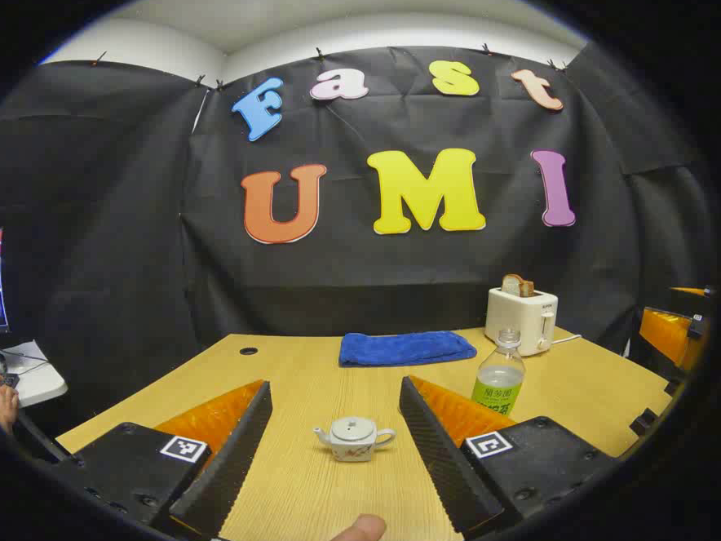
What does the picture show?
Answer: A gripper's two jaws reach over a wooden table holding several household items, with colourful letters on a black backdrop behind it.
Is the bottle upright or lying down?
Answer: The bottle is standing upright.
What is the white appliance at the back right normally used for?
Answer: Toasting bread
For this image, determine the depth of the teapot at (x=354, y=437). Answer in centimeters.
Answer: The teapot at (x=354, y=437) appears at a camera distance of 23.9 cm.
